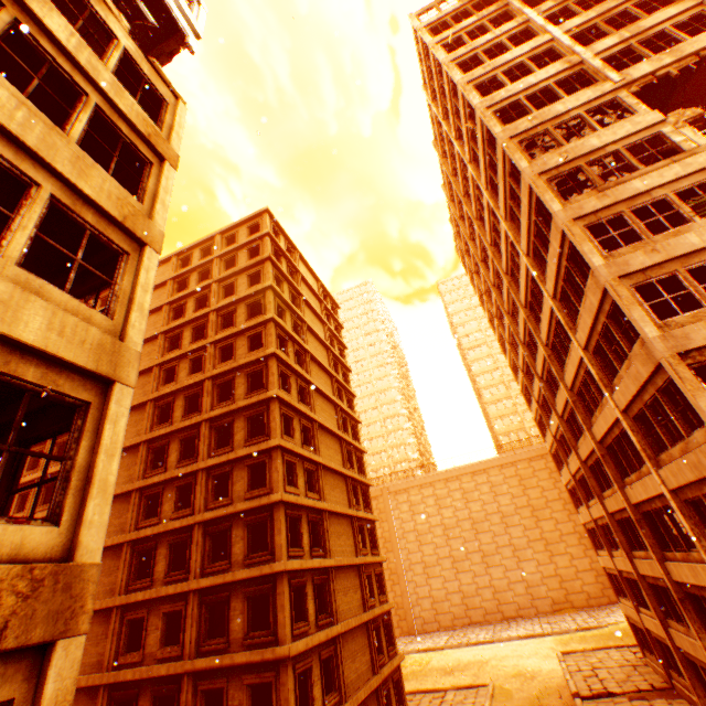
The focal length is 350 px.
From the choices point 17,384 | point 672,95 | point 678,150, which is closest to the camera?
point 17,384

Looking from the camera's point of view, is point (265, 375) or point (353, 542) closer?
point (265, 375)

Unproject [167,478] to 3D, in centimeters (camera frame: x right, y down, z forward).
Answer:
(-1119, 754, 2125)

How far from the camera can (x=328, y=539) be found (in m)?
21.3

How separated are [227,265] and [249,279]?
4842 millimetres

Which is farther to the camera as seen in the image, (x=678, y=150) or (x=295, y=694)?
(x=295, y=694)

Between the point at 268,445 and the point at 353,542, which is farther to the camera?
the point at 353,542

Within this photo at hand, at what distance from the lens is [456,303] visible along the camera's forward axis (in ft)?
252

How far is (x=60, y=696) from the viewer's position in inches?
136

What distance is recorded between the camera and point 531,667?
27.4 meters

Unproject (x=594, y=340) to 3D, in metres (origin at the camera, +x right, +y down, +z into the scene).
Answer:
(9.87, -0.52, 14.46)

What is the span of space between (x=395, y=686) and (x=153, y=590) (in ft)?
60.6

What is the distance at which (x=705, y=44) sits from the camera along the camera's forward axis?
14.5 meters

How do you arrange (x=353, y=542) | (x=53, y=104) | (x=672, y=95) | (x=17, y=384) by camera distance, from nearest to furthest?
1. (x=17, y=384)
2. (x=53, y=104)
3. (x=672, y=95)
4. (x=353, y=542)

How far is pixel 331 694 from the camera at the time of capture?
55.5 feet

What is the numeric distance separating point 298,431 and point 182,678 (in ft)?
41.2

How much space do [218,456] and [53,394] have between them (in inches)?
708

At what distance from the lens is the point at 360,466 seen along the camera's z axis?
32312mm

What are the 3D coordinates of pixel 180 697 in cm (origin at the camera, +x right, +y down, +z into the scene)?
(-772, 1542, 1579)

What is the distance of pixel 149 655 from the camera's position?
17.2 metres

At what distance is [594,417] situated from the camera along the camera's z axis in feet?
57.9

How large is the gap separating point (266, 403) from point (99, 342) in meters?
16.8

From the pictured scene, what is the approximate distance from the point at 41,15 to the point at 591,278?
1564 centimetres
